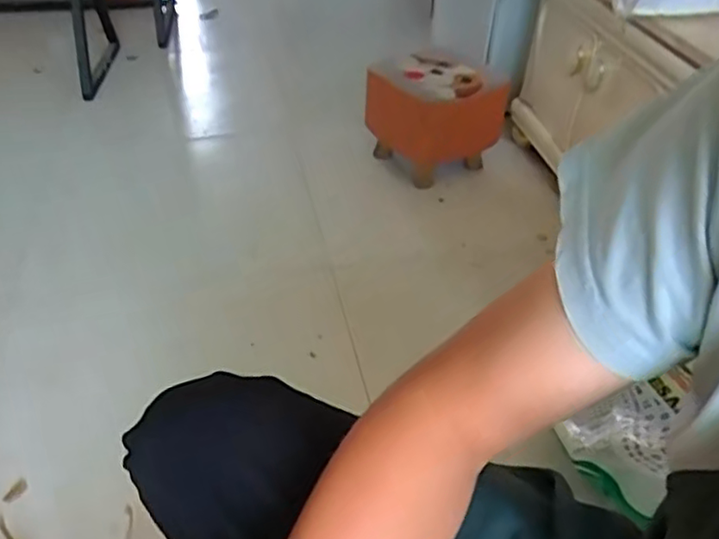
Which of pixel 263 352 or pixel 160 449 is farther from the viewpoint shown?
pixel 263 352

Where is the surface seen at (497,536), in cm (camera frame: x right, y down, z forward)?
(9.1, 17.7, 43.3)

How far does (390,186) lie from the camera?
57.27 inches

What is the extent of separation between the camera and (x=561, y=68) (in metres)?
1.372

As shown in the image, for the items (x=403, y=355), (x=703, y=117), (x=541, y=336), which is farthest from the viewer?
(x=403, y=355)

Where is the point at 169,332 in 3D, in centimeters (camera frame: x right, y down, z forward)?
(-40.1, 13.4, 138.2)

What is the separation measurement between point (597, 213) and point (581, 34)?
3.855ft

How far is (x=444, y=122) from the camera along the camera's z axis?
1364 mm

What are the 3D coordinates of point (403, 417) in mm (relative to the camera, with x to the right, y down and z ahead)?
(25, 83, 368)

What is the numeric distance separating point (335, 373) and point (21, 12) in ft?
5.953

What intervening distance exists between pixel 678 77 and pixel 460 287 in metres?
0.600

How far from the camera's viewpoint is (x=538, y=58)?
1.464m

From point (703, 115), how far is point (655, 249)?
0.058m

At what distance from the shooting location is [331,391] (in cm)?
135.8

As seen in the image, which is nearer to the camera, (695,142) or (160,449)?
(695,142)

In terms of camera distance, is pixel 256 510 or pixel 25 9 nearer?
pixel 256 510

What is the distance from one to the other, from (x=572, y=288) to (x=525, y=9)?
140.3 centimetres

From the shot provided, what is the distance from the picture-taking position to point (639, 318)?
29.2cm

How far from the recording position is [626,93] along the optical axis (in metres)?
1.232

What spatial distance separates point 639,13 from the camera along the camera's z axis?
1.014 m

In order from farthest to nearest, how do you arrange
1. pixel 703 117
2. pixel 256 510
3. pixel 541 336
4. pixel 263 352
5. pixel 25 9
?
1. pixel 25 9
2. pixel 263 352
3. pixel 256 510
4. pixel 541 336
5. pixel 703 117

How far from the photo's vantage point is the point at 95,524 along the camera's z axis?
920mm

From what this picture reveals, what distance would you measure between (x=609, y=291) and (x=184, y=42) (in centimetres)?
210.2
